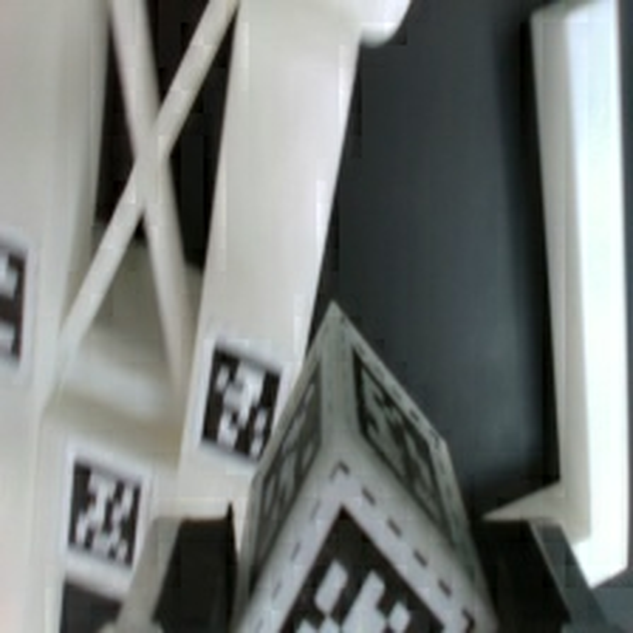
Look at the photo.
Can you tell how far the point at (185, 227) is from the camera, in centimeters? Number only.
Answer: 22.3
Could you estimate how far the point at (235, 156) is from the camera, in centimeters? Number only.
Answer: 12.3
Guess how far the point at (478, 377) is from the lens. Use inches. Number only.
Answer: 9.8
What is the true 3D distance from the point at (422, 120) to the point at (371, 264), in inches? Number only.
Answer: 1.9
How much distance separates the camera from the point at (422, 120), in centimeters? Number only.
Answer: 21.7
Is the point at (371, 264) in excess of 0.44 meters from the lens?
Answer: no
